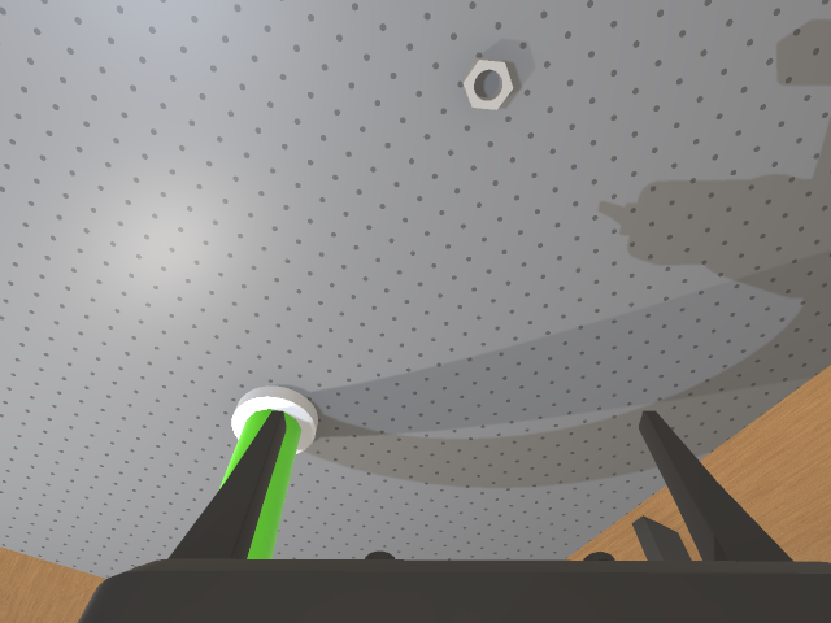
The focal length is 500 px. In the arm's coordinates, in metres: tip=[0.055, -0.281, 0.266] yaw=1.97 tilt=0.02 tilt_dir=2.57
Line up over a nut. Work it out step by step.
Nut: at (500, 91)
Where the gripper would land: (428, 141)
Error right in the image: about 0.052 m
Error up in the image: about 0.038 m
Image right, in the arm's axes = (cos(yaw), sin(yaw)) = (cos(1.97), sin(1.97)) = (-0.389, 0.921)
Image up, in the arm's axes = (-sin(yaw), cos(yaw)) = (-0.921, -0.389)
Move = error right * image right + error up * image up = 0.052 * (-0.389, 0.921) + 0.038 * (-0.921, -0.389) = (-0.055, 0.033) m
Target = tip + move = (0.055, -0.281) + (-0.055, 0.033) = (0.000, -0.248) m
Distance to move = sqrt((-0.055)^2 + 0.033^2) = 0.064 m
Lined up to begin with (within 0.02 m)? 0.064 >= 0.02, so no
